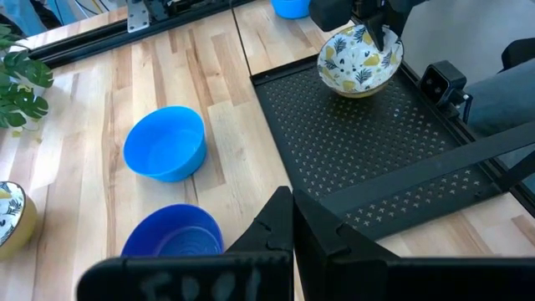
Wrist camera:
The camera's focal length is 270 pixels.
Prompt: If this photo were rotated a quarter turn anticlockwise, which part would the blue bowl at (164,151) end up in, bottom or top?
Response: bottom

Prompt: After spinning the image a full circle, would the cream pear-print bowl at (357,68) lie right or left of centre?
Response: right

